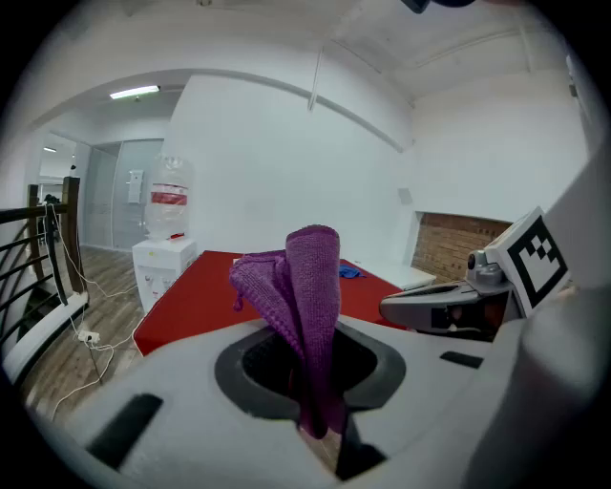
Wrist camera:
<question>Looking at this photo, is point [384, 234] farther from the camera than point [197, 200]? Write 1 for yes and 0 for no.</question>
<answer>1</answer>
<question>Range to point [402, 203] in meters?</question>
<answer>1.612</answer>
<question>What's the distance between point [327, 141] and point [384, 234] in meters?</question>
<answer>1.167</answer>
<question>the depth at point [273, 188] in meters?</question>
<answer>1.006</answer>
<question>How much distance separates the camera from point [250, 220] in meters?</question>
<answer>0.991</answer>
<question>Estimate how far from the lens point [327, 141] is. Measure in meters.</question>
<answer>1.081</answer>
